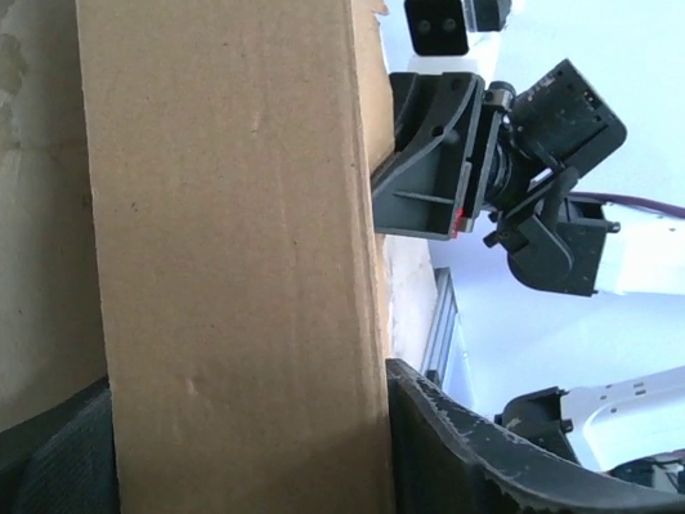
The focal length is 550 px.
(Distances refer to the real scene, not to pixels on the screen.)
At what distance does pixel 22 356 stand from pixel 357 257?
0.121 m

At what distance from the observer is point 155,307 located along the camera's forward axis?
0.104 metres

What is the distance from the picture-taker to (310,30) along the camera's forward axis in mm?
106

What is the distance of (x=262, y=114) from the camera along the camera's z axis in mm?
106

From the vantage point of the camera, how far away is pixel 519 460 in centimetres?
8.1

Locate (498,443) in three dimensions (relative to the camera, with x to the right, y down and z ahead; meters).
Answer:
(0.025, 0.030, 0.089)

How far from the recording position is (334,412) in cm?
10.3

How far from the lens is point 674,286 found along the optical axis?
420mm

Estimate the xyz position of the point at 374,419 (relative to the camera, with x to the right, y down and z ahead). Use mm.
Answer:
(6, 31, 104)

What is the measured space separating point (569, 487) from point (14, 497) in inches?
2.64

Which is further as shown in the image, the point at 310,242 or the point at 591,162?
the point at 591,162

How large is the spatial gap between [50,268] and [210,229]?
102 millimetres

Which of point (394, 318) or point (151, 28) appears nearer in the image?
point (151, 28)

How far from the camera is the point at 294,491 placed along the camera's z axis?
10.2 centimetres

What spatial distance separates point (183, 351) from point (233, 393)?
0.041 feet

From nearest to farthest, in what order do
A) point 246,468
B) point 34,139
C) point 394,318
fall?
point 246,468 → point 34,139 → point 394,318

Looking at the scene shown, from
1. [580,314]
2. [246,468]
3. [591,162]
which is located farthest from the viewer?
[580,314]

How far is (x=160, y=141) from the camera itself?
10.5cm

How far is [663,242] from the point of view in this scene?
0.409m

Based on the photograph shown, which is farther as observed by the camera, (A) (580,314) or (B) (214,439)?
(A) (580,314)

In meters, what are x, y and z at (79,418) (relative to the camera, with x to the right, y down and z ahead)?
(-0.047, 0.029, 0.095)

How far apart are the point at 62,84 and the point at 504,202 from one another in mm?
316

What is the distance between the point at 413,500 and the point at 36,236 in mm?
145
